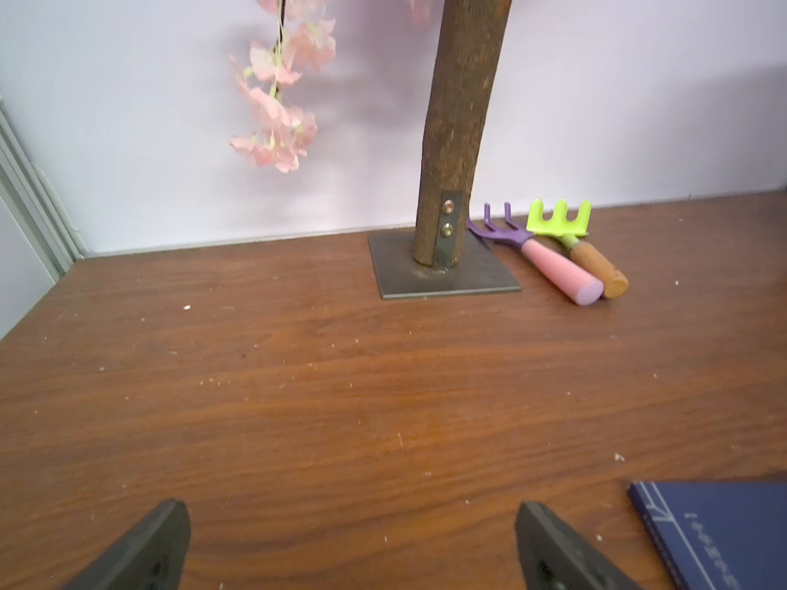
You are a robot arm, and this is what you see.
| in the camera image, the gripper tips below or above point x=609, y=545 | Above. |
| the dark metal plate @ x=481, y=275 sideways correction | 5 inches to the right. |
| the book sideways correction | 7 inches to the right. |
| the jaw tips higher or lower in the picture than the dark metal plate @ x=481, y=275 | Lower. |
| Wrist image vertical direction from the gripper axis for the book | Down. |
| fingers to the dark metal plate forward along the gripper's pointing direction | 10 inches. |
